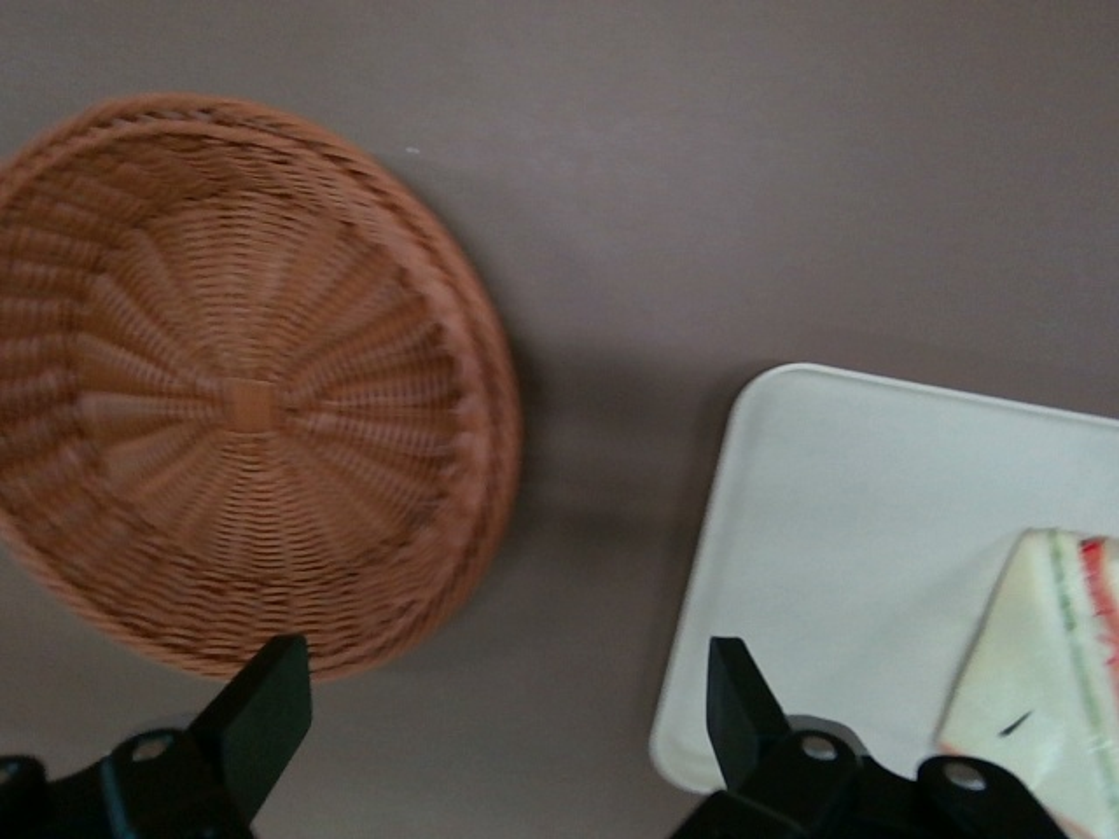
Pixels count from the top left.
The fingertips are 21.4cm off the table.
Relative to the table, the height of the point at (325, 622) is 3.1cm.
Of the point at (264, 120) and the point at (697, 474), the point at (264, 120) is higher.
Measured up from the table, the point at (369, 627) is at 4.2cm.
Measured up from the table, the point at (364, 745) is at 0.0cm.
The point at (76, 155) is 5.5cm above the table.
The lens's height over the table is 35.8cm.
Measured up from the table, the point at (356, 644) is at 4.8cm.
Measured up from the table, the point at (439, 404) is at 1.6cm.
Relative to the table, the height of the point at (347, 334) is 1.5cm.
